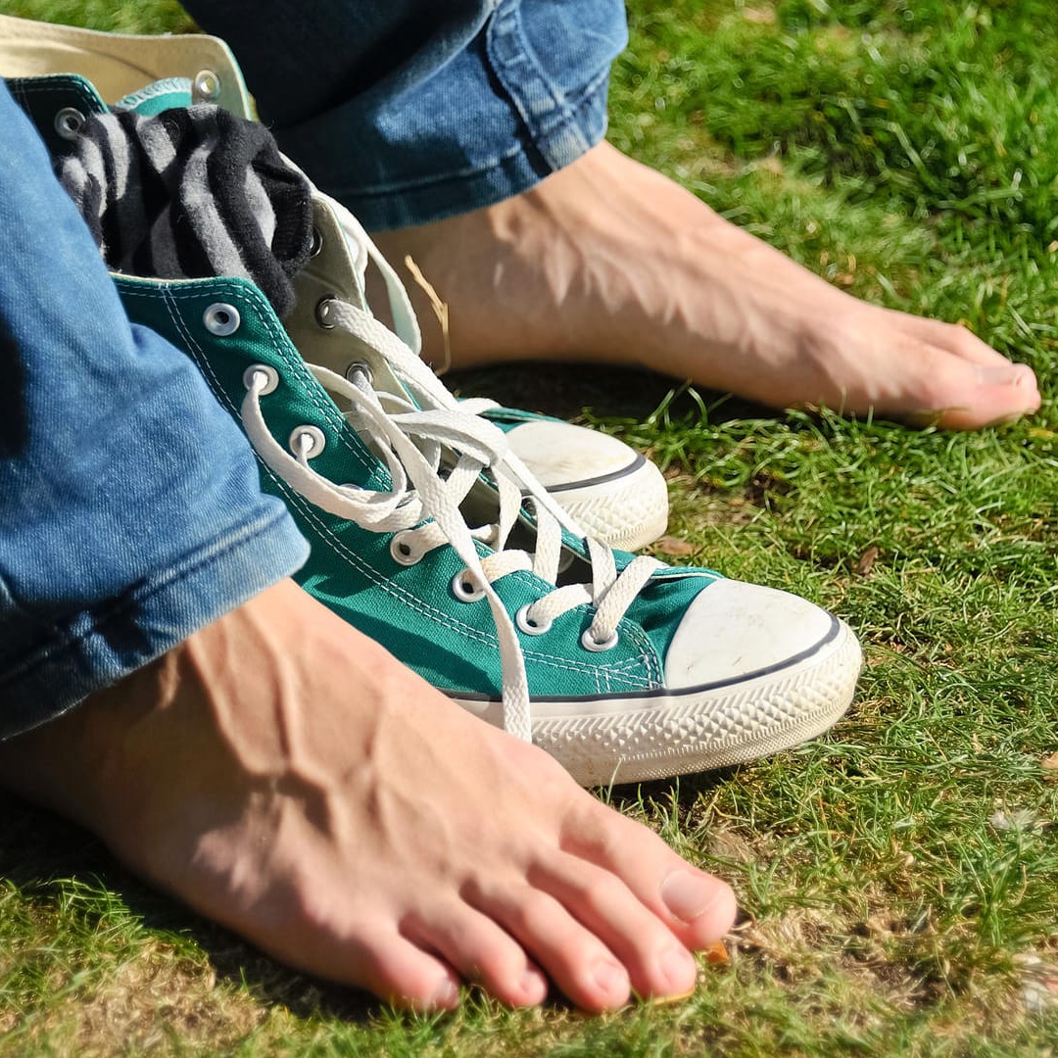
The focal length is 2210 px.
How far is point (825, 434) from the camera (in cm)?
93.6
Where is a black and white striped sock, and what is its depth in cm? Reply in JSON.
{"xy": [191, 198], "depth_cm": 70.3}
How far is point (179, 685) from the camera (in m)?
0.638
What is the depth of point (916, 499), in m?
0.889
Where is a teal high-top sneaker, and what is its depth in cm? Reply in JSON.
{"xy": [500, 557], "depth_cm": 71.5}
